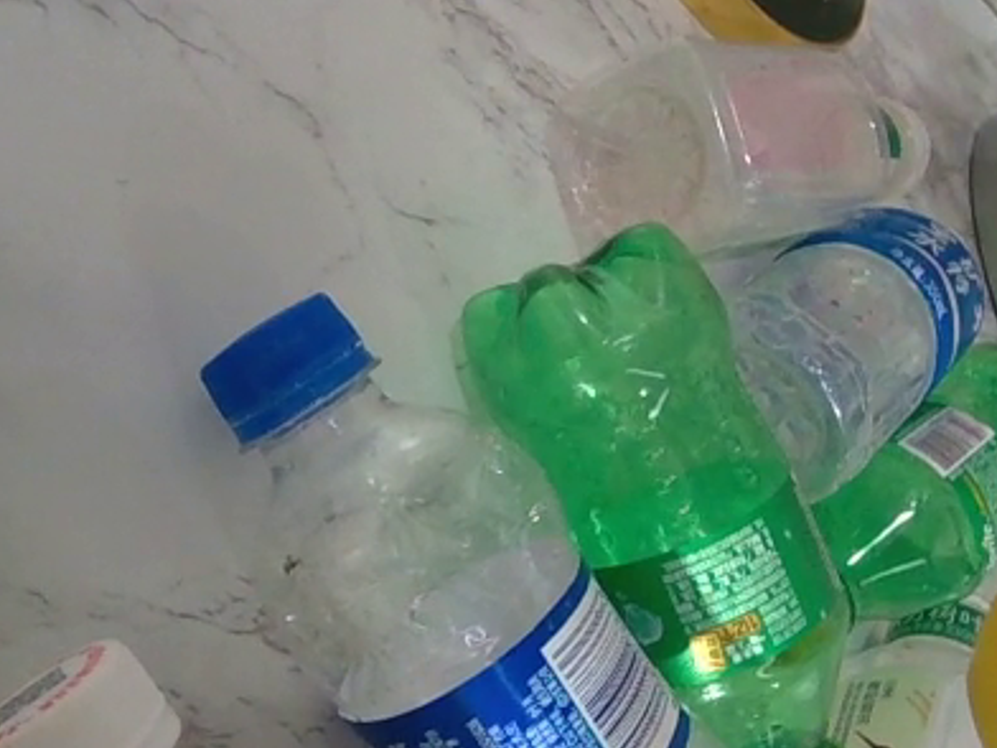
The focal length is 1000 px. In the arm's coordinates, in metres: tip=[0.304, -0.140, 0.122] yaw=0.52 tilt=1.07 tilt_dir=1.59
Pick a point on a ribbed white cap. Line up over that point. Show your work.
Ribbed white cap: pixel (77, 739)
Going straight down, the gripper lands at: (138, 655)
Offset right in the image ≈ -0.009 m
Offset up in the image ≈ -0.011 m
Image right, in the arm's axes = (cos(yaw), sin(yaw)) = (cos(0.52), sin(0.52)) = (0.868, 0.497)
Image up, in the arm's axes = (-sin(yaw), cos(yaw)) = (-0.497, 0.868)
Move = offset right * image right + offset up * image up = -0.009 * (0.868, 0.497) + (-0.011) * (-0.497, 0.868) = (-0.002, -0.014) m
Goal = tip + move = (0.304, -0.140) + (-0.002, -0.014) = (0.302, -0.154) m
Length of the move = sqrt((-0.002)^2 + (-0.014)^2) = 0.014 m
Lined up already (within 0.02 m)? 0.014 < 0.02, so yes
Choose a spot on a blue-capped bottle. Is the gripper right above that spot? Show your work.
Blue-capped bottle: pixel (423, 583)
Going straight down, the gripper lands at: (138, 655)
Offset right in the image ≈ 0.047 m
Offset up in the image ≈ 0.015 m
Image right, in the arm's axes = (cos(yaw), sin(yaw)) = (cos(0.52), sin(0.52)) = (0.868, 0.497)
Image up, in the arm's axes = (-sin(yaw), cos(yaw)) = (-0.497, 0.868)
Move = offset right * image right + offset up * image up = 0.047 * (0.868, 0.497) + 0.015 * (-0.497, 0.868) = (0.033, 0.036) m
Goal = tip + move = (0.304, -0.140) + (0.033, 0.036) = (0.337, -0.104) m
Length of the move = sqrt(0.033^2 + 0.036^2) = 0.049 m
Lined up (within 0.02 m)? 0.049 >= 0.02, so no
